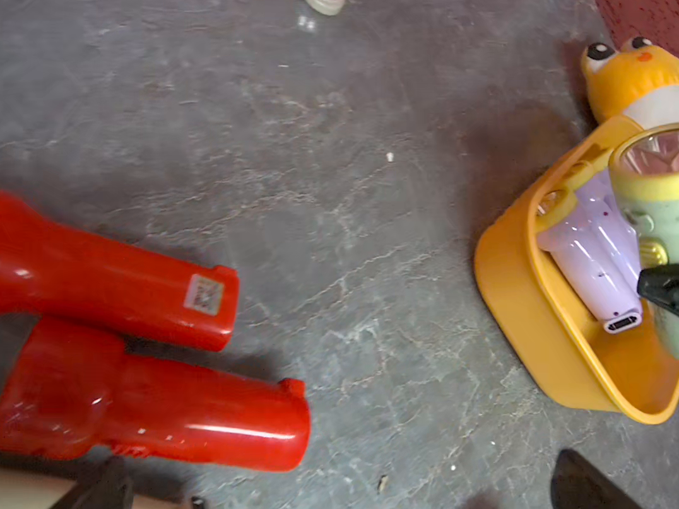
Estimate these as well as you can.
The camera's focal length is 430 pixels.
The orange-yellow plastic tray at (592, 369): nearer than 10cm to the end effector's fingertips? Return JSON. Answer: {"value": false}
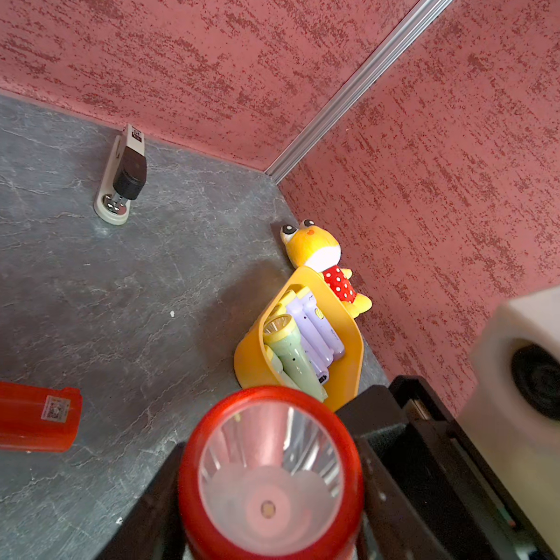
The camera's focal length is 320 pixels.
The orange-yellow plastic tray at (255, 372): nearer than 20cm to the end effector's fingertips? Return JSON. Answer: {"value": false}
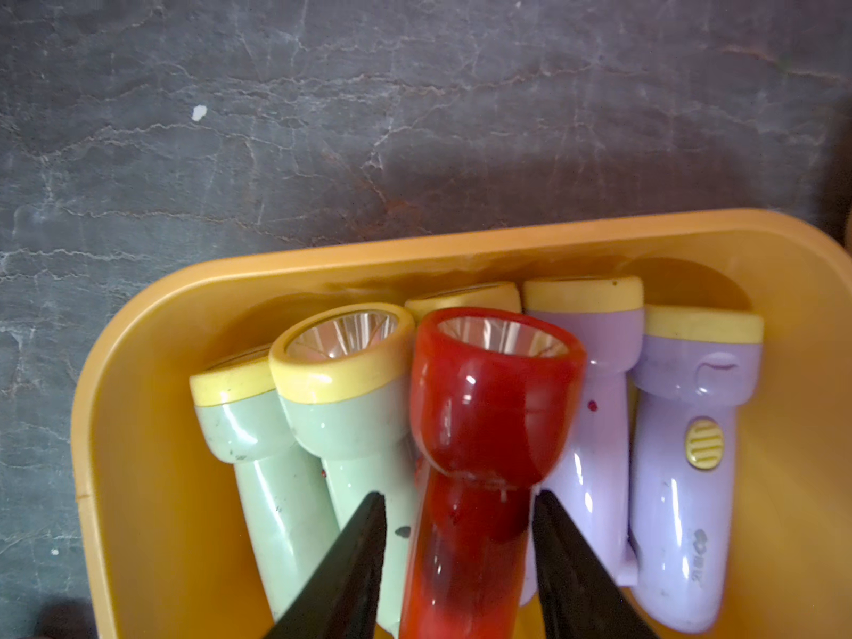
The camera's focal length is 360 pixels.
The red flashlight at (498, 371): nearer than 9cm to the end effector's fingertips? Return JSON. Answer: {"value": true}
